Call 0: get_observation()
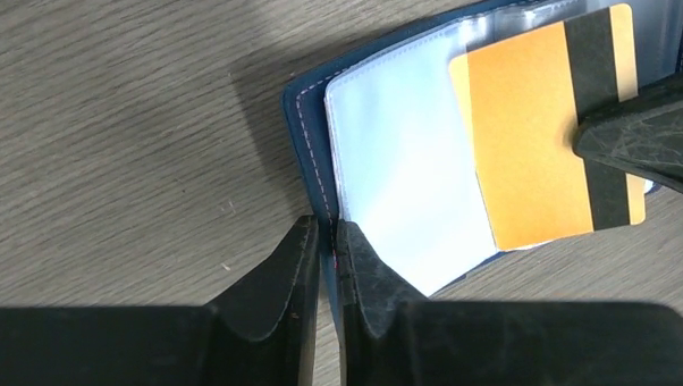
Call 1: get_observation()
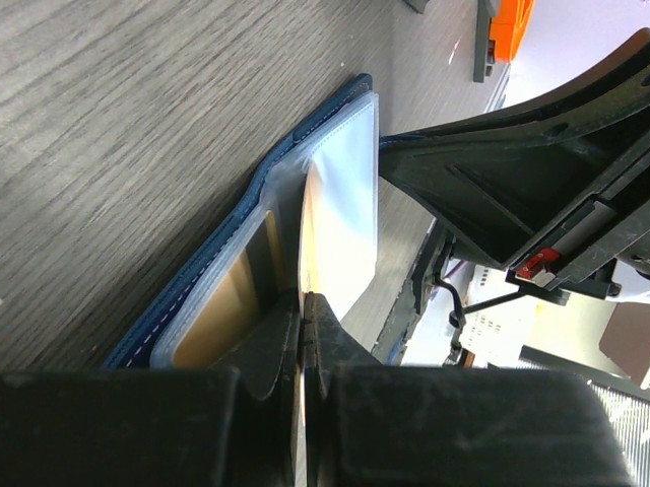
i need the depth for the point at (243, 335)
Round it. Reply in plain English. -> Roughly 14 centimetres.
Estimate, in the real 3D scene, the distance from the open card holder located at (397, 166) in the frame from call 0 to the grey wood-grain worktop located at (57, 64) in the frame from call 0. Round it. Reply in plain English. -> My estimate is 10 centimetres.
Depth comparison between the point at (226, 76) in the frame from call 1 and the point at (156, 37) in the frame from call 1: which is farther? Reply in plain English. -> Farther: the point at (226, 76) in the frame from call 1
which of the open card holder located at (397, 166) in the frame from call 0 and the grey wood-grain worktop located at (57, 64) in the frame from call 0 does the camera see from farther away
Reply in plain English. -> The more distant is the open card holder.
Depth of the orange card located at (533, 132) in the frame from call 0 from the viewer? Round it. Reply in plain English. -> It's roughly 16 centimetres from the lens.
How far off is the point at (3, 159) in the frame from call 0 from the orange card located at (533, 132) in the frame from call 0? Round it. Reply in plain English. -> Best guess: 16 centimetres.
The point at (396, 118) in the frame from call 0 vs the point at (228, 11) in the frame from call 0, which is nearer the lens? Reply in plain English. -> The point at (228, 11) in the frame from call 0 is closer.
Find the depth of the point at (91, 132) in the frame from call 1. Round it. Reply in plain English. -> The depth is 8 centimetres.
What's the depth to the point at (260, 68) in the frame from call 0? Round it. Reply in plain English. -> Its depth is about 14 centimetres.
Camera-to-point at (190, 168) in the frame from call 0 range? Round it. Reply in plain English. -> 14 centimetres, roughly.
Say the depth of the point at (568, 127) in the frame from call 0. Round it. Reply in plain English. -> The camera is 16 centimetres from the point at (568, 127) in the frame from call 0.
